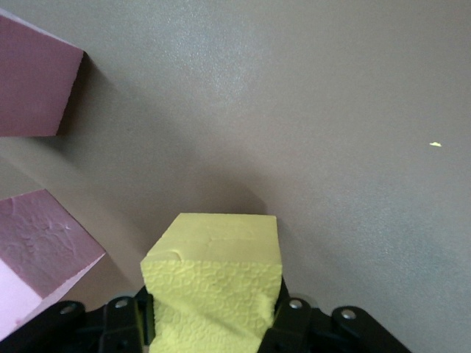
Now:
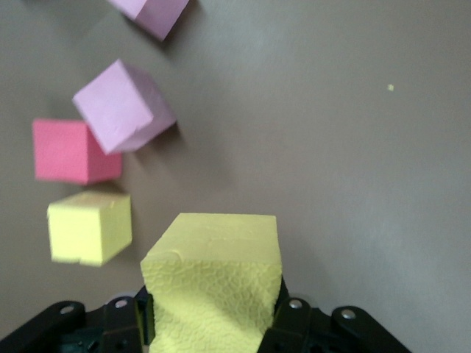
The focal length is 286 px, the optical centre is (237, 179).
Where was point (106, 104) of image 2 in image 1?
out of view
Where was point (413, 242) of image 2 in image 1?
out of view
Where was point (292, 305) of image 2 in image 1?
on the gripper
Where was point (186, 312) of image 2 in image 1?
moved
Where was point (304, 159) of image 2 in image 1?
[316, 276]
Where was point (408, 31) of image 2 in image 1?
[449, 49]
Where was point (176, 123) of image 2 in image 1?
[106, 254]
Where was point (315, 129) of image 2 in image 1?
[324, 229]
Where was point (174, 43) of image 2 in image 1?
[74, 137]
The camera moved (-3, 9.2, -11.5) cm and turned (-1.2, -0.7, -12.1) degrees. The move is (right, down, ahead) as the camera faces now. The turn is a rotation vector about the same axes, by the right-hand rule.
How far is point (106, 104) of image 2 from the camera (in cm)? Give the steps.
Match in image 1: out of view, so can't triangulate
Depth by eye ≈ 26.6 cm
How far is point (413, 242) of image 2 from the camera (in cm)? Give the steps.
Match in image 1: out of view, so can't triangulate
Depth by eye ≈ 30.4 cm
